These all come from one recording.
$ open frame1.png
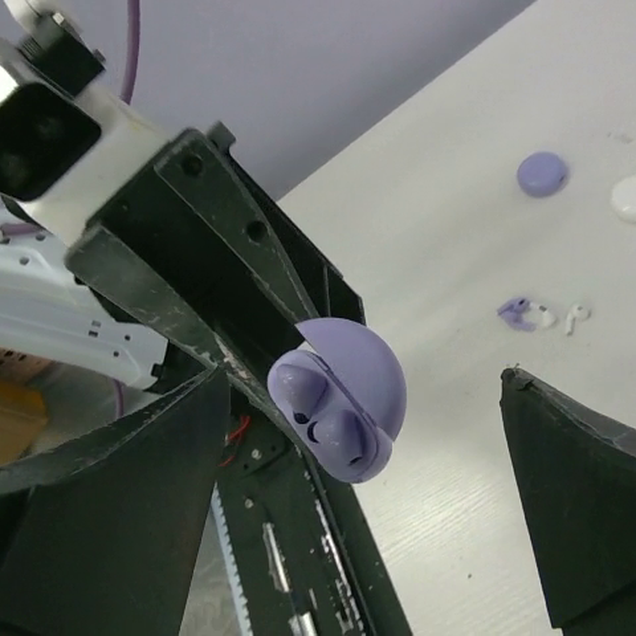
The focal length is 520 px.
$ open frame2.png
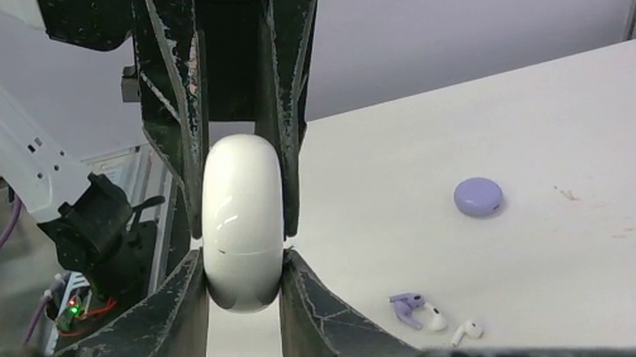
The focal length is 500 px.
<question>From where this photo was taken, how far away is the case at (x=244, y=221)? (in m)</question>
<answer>0.114 m</answer>
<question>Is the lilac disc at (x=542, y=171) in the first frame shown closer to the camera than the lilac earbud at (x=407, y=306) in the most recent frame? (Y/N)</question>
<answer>N</answer>
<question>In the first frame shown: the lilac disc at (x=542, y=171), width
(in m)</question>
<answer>0.051 m</answer>
